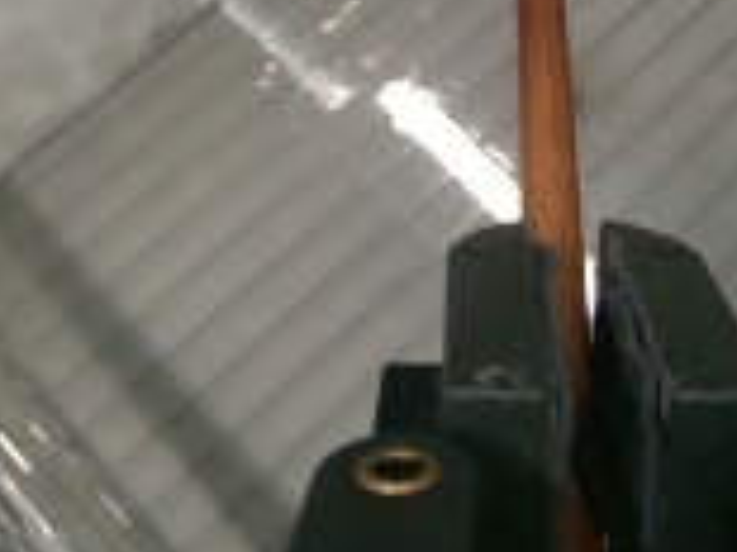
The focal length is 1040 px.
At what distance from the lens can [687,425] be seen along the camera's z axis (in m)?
0.07

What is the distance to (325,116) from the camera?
216 millimetres

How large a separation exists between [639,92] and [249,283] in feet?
0.29

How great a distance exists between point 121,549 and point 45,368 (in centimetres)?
3.9

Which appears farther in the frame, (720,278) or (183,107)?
(183,107)

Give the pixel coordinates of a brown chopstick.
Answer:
(539, 16)

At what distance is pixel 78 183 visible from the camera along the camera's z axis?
0.22 meters

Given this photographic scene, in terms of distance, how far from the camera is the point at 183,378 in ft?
0.66

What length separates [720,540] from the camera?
71 mm

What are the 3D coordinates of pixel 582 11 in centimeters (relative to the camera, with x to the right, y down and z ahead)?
(4.6, -5.7, 21.6)

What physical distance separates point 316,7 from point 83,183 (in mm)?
62

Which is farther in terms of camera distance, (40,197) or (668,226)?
(40,197)

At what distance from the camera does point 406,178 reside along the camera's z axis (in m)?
0.21

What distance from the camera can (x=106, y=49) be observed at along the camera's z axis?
219 mm

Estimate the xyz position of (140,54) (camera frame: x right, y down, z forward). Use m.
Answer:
(-0.049, -0.048, 0.227)

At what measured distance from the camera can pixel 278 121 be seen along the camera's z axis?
0.22 meters
